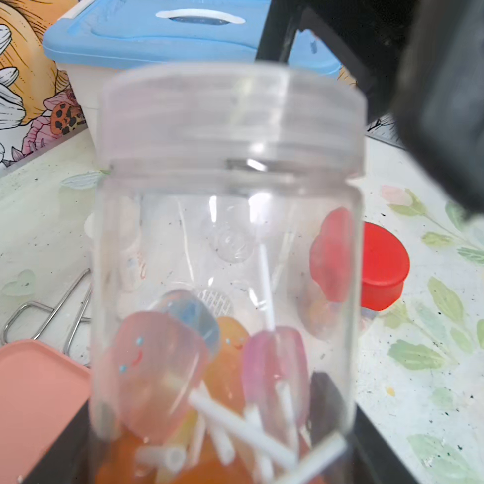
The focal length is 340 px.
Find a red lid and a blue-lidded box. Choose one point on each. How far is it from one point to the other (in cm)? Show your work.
Red lid: at (384, 251), depth ≈ 28.5 cm
Blue-lidded box: at (132, 26), depth ≈ 41.2 cm
Gap across the image ≈ 34.7 cm
Depth gap = 41.2 − 28.5 = 12.7 cm
Total distance = √(gap across the image² + depth gap²) = √(34.7² + 12.7²) = 37.0 cm
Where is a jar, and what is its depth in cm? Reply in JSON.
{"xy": [222, 403], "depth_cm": 6.2}
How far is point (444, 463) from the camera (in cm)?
27.3
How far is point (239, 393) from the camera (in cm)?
6.2
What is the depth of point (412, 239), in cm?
43.9
